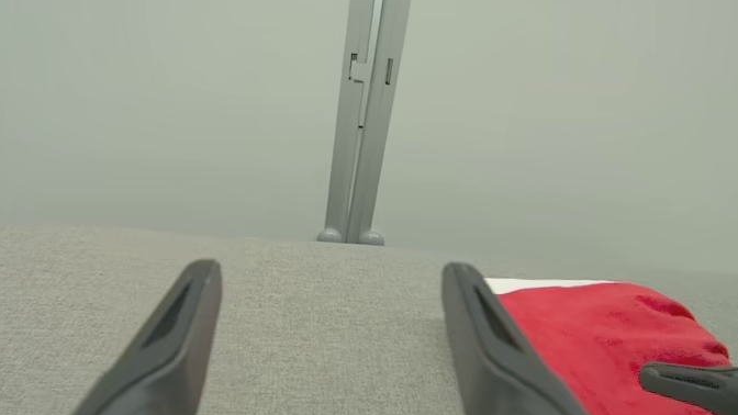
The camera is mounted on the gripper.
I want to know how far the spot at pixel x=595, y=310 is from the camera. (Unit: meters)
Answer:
Close to 0.33 meters.
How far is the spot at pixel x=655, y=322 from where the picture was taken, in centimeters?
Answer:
Looks like 33 centimeters.
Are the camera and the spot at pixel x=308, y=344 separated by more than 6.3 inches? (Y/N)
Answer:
Y
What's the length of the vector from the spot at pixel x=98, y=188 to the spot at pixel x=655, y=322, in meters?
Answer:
Around 0.72 meters, point to point.
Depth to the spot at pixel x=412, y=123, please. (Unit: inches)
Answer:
31 inches.
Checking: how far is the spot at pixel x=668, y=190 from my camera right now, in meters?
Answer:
0.91 meters from the camera.
